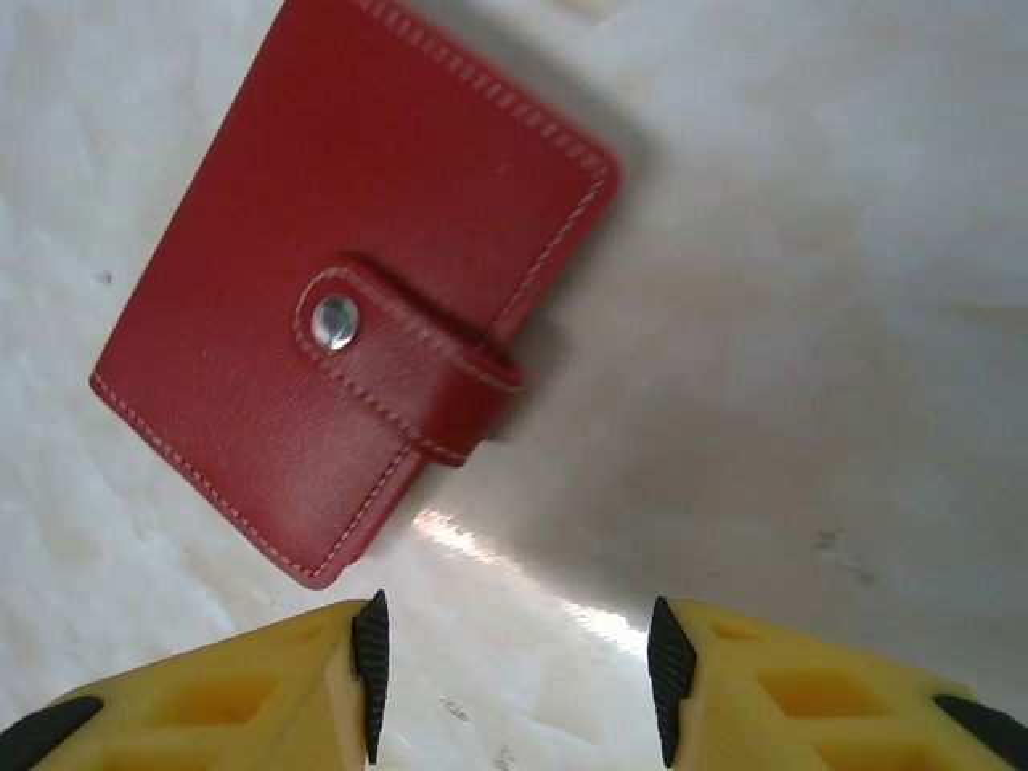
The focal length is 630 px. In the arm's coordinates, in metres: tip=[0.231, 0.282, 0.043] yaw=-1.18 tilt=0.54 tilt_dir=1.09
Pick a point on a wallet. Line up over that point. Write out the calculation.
Wallet: at (387, 204)
Where the gripper would land: (578, 562)
Offset right in the image ≈ -0.031 m
Offset up in the image ≈ 0.068 m
Image right, in the arm's axes = (cos(yaw), sin(yaw)) = (cos(-1.18), sin(-1.18)) = (0.381, -0.925)
Image up, in the arm's axes = (-sin(yaw), cos(yaw)) = (0.925, 0.381)
Move = offset right × image right + offset up × image up = -0.031 × (0.381, -0.925) + 0.068 × (0.925, 0.381) = (0.051, 0.055) m
New position = tip + move = (0.231, 0.282) + (0.051, 0.055) = (0.282, 0.337) m
Distance to move = √(0.051² + 0.055²) = 0.075 m
Already lined up (within 0.02 m)? 0.075 ≥ 0.02, so no
